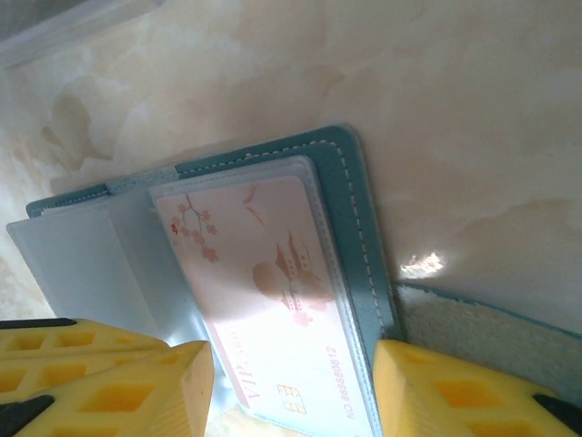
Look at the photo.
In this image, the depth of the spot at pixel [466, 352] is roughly nine centimetres.
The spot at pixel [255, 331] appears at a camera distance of twelve centimetres.
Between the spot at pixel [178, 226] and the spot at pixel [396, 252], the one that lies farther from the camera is the spot at pixel [178, 226].
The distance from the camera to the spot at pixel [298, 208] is nine centimetres.
